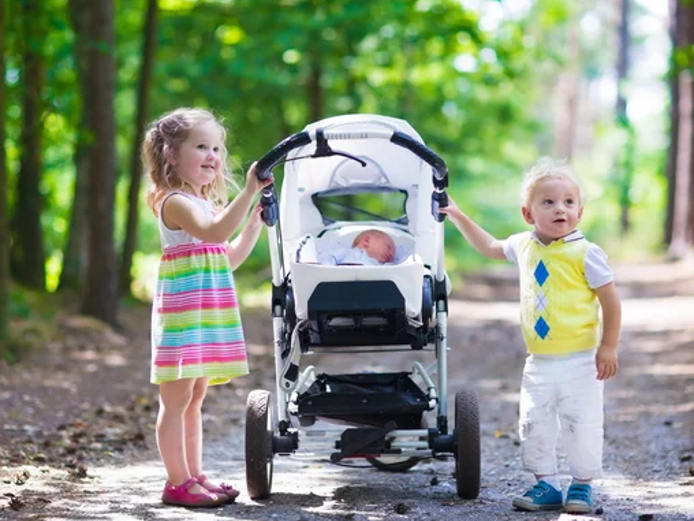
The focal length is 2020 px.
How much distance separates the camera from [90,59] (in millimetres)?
22245

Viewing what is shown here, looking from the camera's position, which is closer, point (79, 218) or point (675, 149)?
point (79, 218)

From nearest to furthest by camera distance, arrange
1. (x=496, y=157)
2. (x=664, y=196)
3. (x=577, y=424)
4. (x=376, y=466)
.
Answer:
(x=577, y=424), (x=376, y=466), (x=496, y=157), (x=664, y=196)

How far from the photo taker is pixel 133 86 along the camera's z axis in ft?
113

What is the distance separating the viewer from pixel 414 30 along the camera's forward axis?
3527 cm

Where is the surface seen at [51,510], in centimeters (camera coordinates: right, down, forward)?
(-136, 115, 932)

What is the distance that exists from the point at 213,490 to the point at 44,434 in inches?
148

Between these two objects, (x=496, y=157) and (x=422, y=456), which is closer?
(x=422, y=456)

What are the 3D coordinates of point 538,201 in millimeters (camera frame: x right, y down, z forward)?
(911, -279, 9604)

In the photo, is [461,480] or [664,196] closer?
[461,480]

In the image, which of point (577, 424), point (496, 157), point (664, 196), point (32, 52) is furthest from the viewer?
point (664, 196)

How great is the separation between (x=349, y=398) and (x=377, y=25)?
2224 cm

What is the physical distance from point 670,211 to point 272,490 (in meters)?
46.0

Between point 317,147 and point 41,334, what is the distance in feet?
38.8

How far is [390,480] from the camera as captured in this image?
439 inches

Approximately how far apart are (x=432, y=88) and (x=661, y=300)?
40.1 feet

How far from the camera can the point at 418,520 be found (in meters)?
9.03

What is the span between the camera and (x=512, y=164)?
53.3 meters

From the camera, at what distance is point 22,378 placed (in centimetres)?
1711

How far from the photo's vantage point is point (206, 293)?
950 centimetres

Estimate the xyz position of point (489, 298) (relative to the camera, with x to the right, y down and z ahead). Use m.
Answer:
(2.71, 0.73, 38.38)

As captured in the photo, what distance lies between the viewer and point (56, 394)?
16.1 metres

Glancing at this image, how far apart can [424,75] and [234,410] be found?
31764mm
